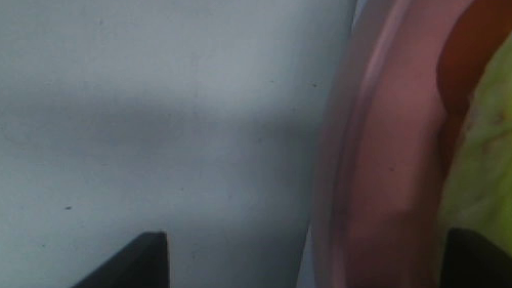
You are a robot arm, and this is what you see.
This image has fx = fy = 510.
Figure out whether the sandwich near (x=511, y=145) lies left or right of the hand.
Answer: right
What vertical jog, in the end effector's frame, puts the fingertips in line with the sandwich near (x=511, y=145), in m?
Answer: up 0.024 m
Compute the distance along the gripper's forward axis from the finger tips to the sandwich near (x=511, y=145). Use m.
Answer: 0.016 m
